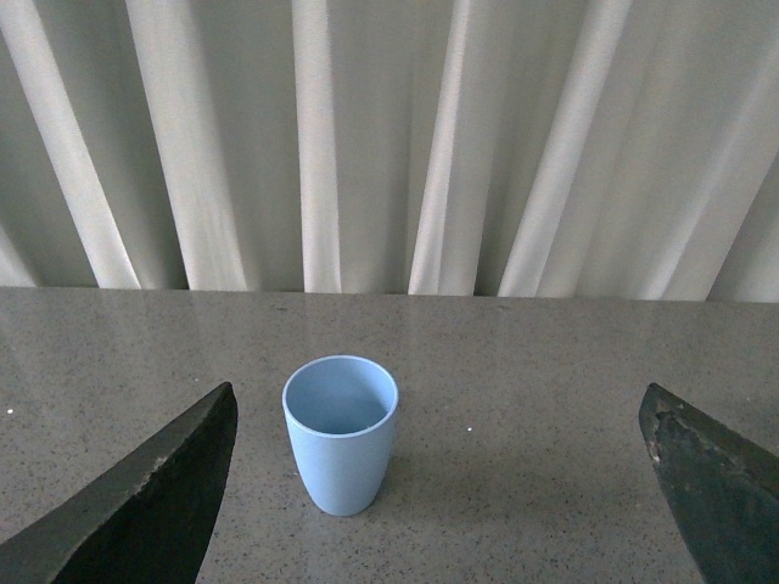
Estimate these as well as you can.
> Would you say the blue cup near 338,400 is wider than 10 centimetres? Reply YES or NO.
NO
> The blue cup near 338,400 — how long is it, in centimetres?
11.8 centimetres
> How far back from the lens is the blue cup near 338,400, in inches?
14.9 inches
